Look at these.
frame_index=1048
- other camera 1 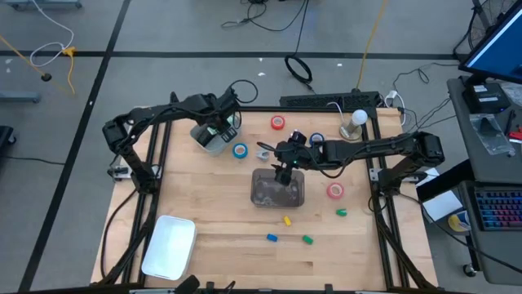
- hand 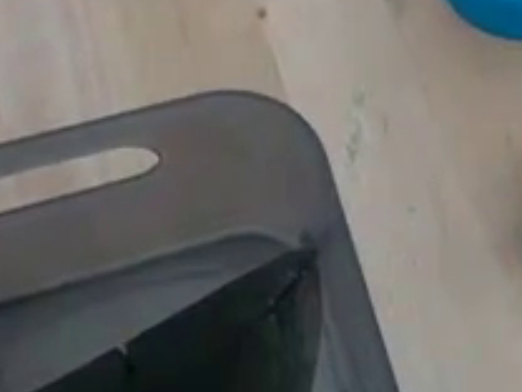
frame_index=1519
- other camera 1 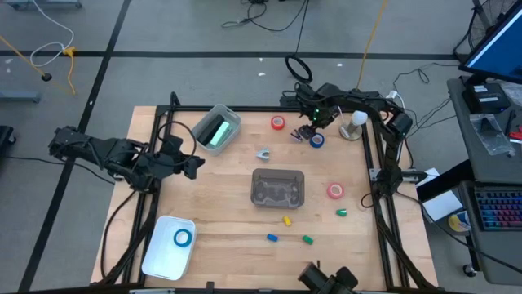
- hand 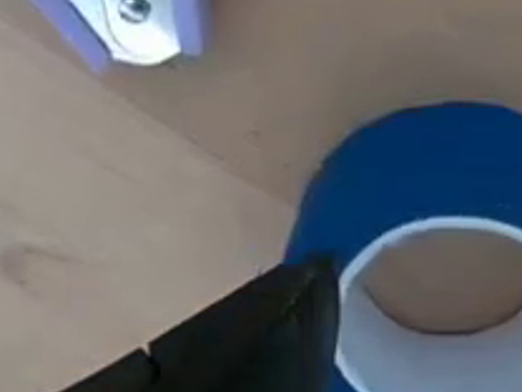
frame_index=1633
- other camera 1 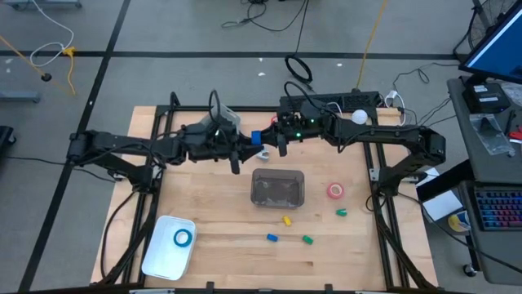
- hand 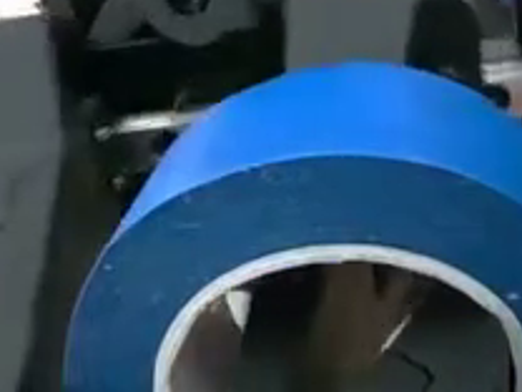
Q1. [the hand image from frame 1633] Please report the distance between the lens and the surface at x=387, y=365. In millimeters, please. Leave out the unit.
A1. 71

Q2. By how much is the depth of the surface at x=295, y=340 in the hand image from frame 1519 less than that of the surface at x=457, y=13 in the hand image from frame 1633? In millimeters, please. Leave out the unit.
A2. 37

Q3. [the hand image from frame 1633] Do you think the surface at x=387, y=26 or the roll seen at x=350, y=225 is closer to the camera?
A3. roll seen at x=350, y=225

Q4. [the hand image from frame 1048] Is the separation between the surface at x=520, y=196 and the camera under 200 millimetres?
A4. No

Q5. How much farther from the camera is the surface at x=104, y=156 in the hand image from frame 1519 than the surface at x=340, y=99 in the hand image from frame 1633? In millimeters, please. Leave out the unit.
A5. 69

